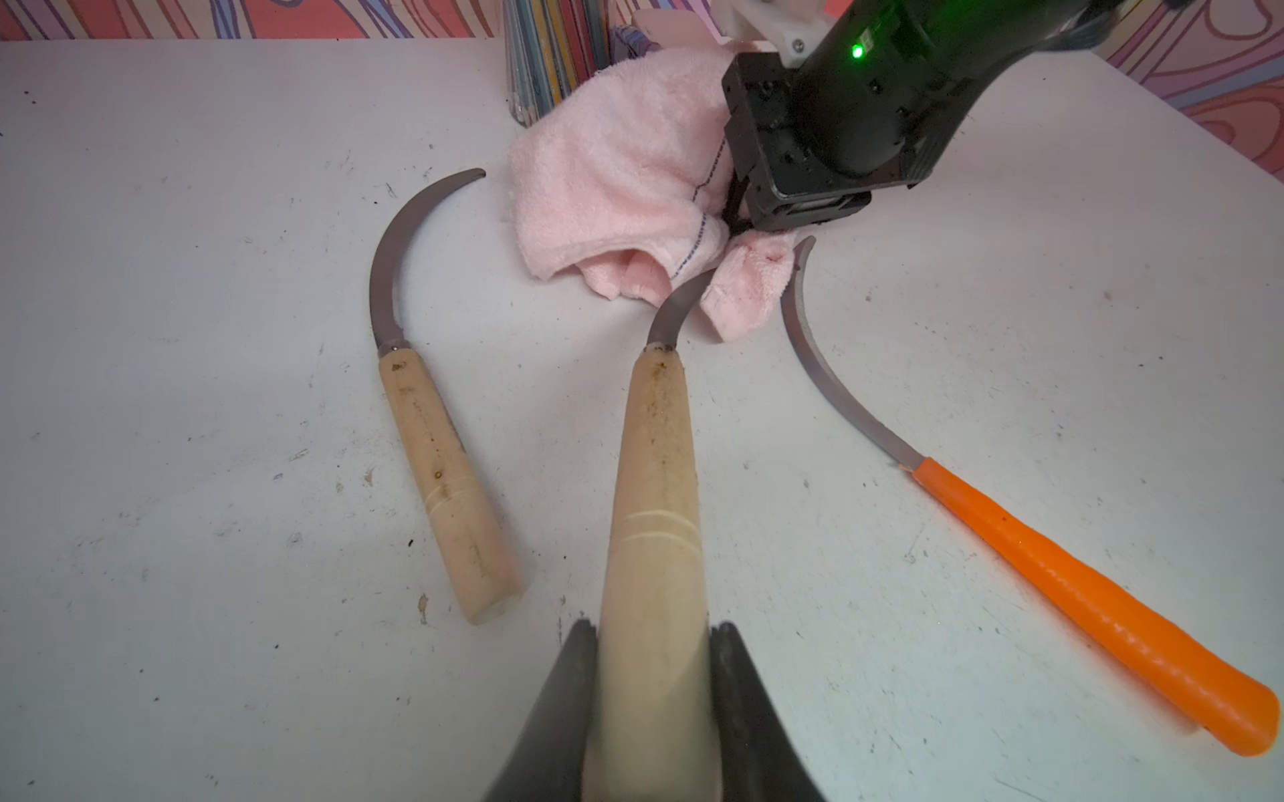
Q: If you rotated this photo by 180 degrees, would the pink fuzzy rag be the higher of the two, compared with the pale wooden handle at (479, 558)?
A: No.
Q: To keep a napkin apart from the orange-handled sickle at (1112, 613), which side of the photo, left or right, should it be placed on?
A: Left.
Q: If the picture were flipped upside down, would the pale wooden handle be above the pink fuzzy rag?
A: Yes.
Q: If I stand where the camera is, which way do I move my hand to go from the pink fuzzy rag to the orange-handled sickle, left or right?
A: Right.
